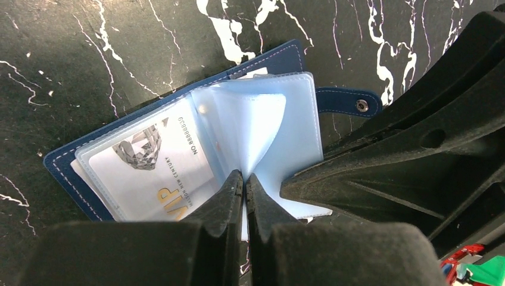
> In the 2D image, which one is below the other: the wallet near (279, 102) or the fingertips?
The fingertips
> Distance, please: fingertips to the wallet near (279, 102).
Roughly 47 millimetres
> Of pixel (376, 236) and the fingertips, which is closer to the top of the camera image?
The fingertips
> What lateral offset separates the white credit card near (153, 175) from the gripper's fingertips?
Left by 50 millimetres
